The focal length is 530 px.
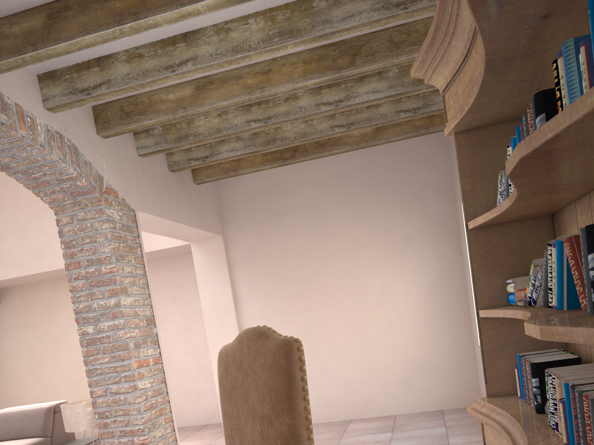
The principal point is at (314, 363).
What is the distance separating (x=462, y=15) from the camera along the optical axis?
129 cm

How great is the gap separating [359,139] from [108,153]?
7.41 ft

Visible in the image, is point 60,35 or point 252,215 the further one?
point 252,215

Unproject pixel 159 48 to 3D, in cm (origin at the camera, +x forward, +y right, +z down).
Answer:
(297, -88, -178)

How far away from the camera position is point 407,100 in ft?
14.0

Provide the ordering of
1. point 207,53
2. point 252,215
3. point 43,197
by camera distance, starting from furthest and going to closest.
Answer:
1. point 252,215
2. point 43,197
3. point 207,53

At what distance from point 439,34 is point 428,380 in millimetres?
4448

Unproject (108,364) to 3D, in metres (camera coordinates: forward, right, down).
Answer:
(3.80, -1.49, 0.01)

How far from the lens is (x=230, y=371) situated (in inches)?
77.0

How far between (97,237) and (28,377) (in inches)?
182

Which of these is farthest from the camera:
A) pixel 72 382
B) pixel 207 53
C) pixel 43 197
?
pixel 72 382

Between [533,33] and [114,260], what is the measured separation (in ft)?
10.5

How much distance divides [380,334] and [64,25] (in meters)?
3.94

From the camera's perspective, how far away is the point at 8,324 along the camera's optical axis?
7.38 m

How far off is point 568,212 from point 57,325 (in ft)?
23.5

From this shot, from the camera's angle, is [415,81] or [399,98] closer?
[415,81]

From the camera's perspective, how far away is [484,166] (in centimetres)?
166

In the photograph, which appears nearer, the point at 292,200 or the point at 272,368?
the point at 272,368

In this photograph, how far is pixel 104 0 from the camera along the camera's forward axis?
2.45 metres

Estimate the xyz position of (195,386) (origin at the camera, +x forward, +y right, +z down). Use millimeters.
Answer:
(6945, -1580, 309)

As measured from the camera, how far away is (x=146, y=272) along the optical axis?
4096 millimetres

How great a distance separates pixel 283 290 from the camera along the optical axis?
19.2 feet

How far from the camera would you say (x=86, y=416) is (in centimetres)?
398
